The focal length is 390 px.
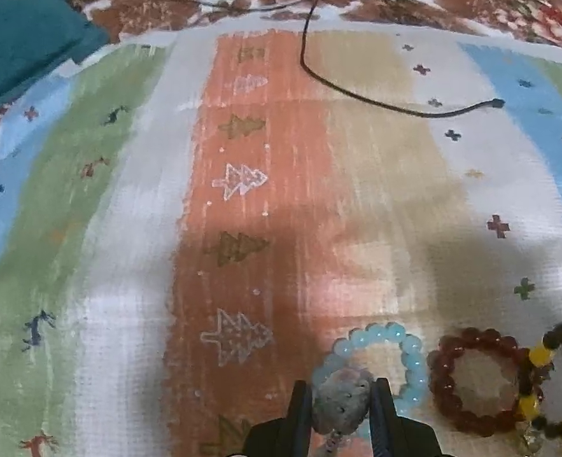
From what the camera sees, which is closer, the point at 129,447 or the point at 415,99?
the point at 129,447

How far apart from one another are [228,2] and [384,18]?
0.240m

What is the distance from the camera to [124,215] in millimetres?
285

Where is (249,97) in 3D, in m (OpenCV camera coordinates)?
(-0.034, -0.129, 0.370)

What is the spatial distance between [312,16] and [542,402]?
1.752ft

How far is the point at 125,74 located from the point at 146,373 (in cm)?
37.0

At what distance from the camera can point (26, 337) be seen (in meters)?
0.226

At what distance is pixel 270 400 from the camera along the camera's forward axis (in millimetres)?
197

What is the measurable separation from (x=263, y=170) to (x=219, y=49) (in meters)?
0.231

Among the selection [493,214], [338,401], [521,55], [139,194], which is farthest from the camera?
[521,55]

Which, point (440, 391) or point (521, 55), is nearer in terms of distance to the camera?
point (440, 391)

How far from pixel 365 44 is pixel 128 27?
14.84 inches

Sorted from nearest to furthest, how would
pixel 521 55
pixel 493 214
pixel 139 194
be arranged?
pixel 493 214, pixel 139 194, pixel 521 55

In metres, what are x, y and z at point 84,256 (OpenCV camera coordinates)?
(-0.144, 0.015, 0.261)

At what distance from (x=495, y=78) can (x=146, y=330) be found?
45.3 centimetres

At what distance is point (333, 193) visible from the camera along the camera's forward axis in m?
0.288

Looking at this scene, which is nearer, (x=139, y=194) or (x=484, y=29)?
(x=139, y=194)

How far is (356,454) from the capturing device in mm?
175

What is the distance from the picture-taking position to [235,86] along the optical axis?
1.258 feet

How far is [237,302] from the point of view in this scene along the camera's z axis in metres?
0.234

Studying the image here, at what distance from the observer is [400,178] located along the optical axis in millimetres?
295

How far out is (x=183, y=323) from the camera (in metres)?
0.226

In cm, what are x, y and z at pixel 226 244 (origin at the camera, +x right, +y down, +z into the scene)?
(-3.6, 1.0, 26.1)
